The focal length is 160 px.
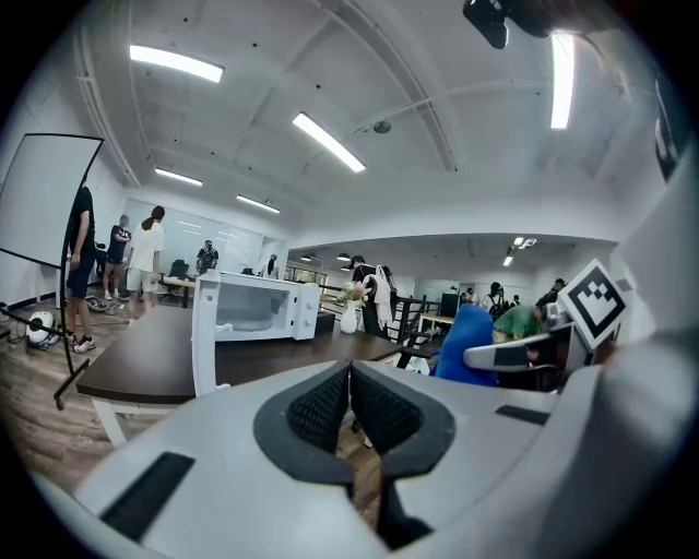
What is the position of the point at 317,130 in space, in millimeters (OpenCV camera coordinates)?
(-396, -1856, 1629)

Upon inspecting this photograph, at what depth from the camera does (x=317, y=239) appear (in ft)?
16.30

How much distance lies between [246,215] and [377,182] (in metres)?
4.13

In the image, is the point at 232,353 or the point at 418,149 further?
the point at 418,149

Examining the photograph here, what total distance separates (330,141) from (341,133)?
43.34 inches

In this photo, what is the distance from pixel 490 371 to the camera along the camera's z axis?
0.14m

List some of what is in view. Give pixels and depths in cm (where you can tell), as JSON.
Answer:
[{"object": "cloth", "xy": [462, 342], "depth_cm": 17.8}, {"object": "microwave", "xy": [258, 307]}]

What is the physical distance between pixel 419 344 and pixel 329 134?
4.04m

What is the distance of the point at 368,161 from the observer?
311.9 centimetres

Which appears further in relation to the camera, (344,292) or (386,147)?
(386,147)

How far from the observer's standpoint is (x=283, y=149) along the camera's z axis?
9.998ft

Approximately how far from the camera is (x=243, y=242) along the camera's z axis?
185.87 inches

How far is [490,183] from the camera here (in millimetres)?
2119

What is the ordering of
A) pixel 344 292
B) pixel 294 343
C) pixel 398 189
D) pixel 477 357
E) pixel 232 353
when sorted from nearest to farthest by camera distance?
pixel 477 357, pixel 232 353, pixel 294 343, pixel 344 292, pixel 398 189

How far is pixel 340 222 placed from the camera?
4.38 meters

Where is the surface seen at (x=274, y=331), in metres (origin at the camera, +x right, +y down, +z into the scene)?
(-0.314, 0.223, 0.644)

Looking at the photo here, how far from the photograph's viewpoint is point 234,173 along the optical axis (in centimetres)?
358.3

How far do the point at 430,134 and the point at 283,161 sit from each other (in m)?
3.39
